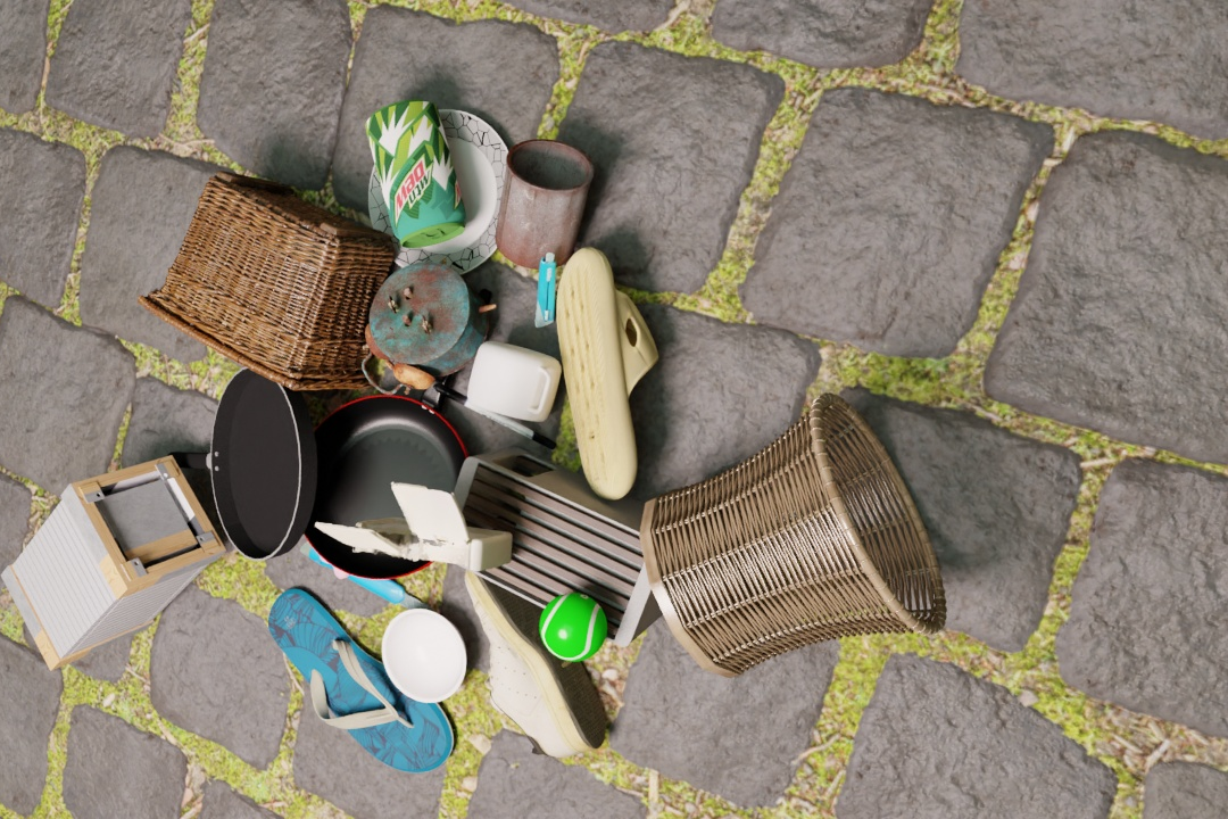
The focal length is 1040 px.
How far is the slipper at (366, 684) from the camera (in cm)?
126.9
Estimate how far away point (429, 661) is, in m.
1.206
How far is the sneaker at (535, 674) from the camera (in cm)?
116.2
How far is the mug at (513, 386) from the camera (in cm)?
112.0
